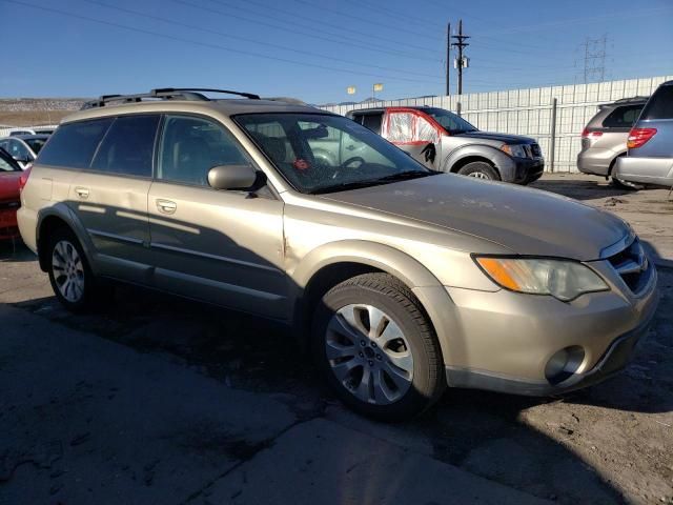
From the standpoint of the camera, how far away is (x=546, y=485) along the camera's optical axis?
2.41m

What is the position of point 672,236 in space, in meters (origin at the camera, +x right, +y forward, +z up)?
(4.16, 6.93, 0.20)

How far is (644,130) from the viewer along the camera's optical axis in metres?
8.17

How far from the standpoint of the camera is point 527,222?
113 inches

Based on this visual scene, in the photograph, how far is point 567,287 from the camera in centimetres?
255

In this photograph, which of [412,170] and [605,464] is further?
[412,170]

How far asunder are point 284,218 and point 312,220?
0.65ft

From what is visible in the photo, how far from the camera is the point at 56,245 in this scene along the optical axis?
4934 mm

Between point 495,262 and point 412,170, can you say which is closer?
point 495,262

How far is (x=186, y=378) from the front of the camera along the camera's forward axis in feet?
11.7

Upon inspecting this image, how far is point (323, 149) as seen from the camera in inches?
151

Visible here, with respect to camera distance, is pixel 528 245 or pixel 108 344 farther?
pixel 108 344

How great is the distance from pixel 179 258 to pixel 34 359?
127 cm

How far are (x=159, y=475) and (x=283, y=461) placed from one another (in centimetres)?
57

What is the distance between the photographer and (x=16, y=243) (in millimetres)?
8367

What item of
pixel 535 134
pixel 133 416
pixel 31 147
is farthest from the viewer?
pixel 535 134

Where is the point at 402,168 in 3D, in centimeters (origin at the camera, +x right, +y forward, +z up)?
(47, 403, 60)

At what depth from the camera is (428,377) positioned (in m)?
2.72

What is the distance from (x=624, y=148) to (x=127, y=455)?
444 inches

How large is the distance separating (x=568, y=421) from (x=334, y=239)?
1542 millimetres

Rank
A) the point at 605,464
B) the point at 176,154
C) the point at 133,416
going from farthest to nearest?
the point at 176,154, the point at 133,416, the point at 605,464

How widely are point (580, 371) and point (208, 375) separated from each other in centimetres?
221

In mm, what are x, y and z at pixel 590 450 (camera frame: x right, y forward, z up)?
(1199, 2645, -936)
